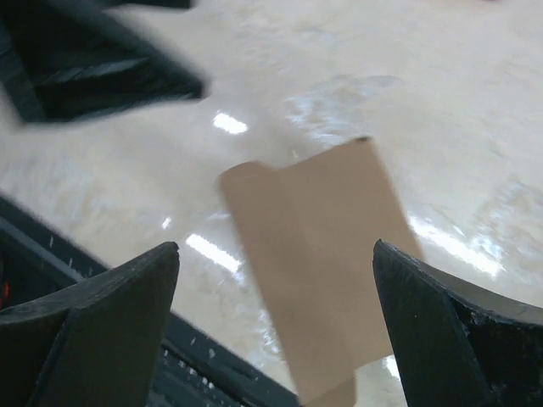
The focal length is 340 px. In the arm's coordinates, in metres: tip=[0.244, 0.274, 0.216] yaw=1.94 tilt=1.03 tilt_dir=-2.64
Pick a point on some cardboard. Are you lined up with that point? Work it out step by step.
Cardboard: pixel (311, 218)
Going straight down, the gripper lands at: (310, 251)
Error right in the image ~ 0.002 m
Error up in the image ~ 0.027 m
Image right, in the arm's axes = (cos(yaw), sin(yaw)) = (cos(1.94), sin(1.94)) = (-0.361, 0.933)
Image up, in the arm's axes = (-sin(yaw), cos(yaw)) = (-0.933, -0.361)
Move = error right * image right + error up * image up = 0.002 * (-0.361, 0.933) + 0.027 * (-0.933, -0.361) = (-0.026, -0.008) m
New position = tip + move = (0.244, 0.274) + (-0.026, -0.008) = (0.218, 0.266) m
Distance to move = sqrt((-0.026)**2 + (-0.008)**2) = 0.027 m
Lined up (within 0.02 m)? 0.027 >= 0.02, so no
